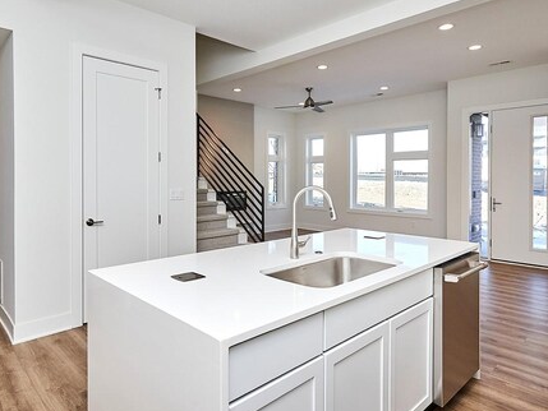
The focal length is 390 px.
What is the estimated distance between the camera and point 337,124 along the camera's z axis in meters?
8.60

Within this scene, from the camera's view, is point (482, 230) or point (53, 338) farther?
point (482, 230)

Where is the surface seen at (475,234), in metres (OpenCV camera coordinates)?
(3.19, 0.44, 6.28)

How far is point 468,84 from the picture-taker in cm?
607

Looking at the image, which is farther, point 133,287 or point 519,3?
point 519,3

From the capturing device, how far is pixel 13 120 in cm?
294

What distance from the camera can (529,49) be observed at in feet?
15.5

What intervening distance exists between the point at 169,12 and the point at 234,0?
2.23 ft

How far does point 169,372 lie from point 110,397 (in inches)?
20.6

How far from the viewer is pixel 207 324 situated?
1.16m

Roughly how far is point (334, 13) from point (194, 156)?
79.1 inches

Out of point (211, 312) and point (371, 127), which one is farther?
point (371, 127)

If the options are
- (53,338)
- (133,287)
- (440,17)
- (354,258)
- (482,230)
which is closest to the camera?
(133,287)

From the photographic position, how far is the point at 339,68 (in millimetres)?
5478

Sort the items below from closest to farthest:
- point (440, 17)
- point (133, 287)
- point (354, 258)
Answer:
point (133, 287) < point (354, 258) < point (440, 17)

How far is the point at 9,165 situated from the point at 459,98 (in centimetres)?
612

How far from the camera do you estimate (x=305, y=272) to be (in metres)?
2.07

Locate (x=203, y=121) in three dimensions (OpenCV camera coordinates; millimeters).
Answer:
(-1250, -1488, 6750)

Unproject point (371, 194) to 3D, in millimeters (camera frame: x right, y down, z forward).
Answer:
(2055, -246, 8320)

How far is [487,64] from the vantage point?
5.35 metres

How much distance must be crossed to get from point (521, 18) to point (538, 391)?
3367 mm

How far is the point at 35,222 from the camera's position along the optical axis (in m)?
3.06

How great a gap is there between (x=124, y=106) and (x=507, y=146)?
5300 millimetres
